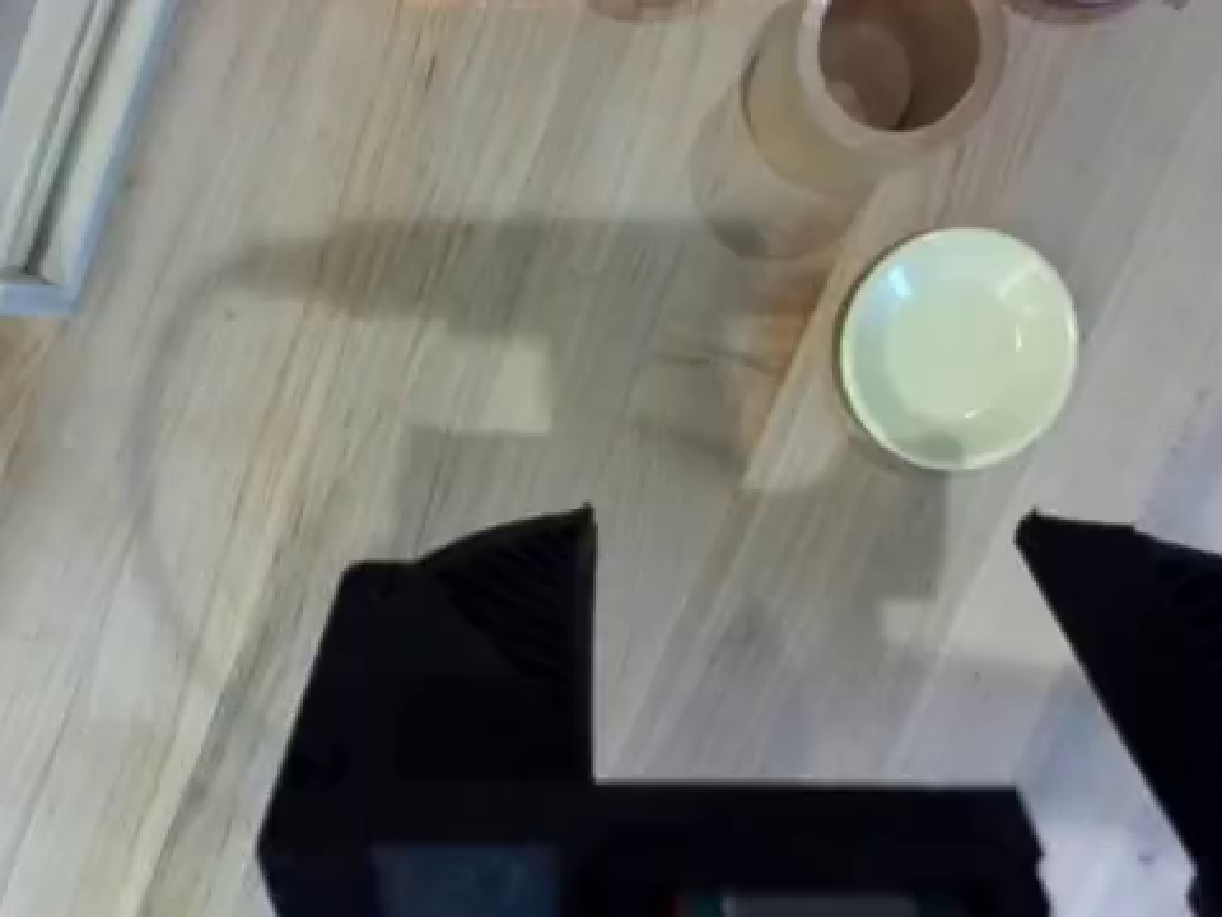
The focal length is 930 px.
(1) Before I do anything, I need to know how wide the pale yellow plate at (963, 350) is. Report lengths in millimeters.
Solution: 82 mm
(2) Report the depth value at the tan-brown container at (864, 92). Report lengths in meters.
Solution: 0.300 m
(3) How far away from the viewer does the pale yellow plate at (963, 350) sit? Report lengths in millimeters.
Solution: 313 mm
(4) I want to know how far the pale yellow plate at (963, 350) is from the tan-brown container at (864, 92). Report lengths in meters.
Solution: 0.091 m
